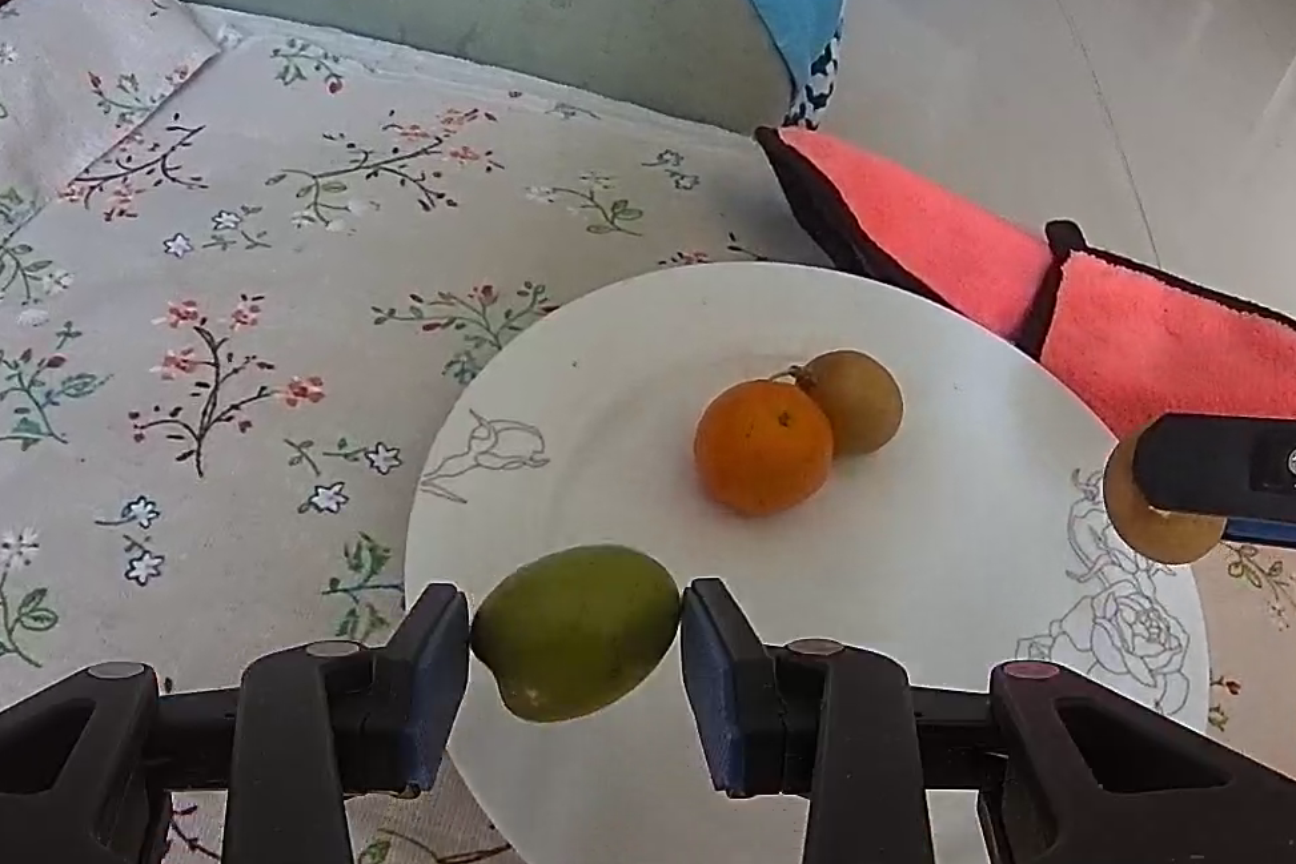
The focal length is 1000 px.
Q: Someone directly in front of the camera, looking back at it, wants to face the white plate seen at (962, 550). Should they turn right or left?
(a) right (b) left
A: b
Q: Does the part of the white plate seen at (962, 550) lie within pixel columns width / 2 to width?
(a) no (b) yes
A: b
